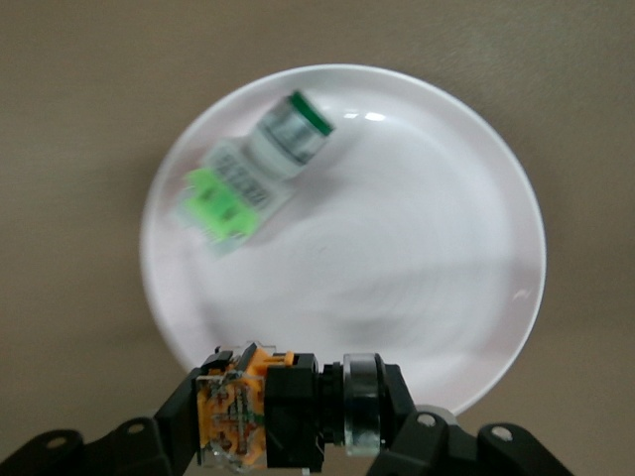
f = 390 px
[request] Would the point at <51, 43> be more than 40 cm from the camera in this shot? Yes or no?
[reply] No.
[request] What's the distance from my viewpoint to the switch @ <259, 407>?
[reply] Around 12.9 cm.
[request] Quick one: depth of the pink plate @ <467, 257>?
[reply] About 18.1 cm.
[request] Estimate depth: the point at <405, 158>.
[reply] The depth is 17.2 cm.
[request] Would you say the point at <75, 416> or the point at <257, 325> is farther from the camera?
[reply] The point at <75, 416> is deeper.
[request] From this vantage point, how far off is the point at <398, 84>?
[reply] That's 15.4 cm.
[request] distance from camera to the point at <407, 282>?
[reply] About 19.0 cm from the camera.
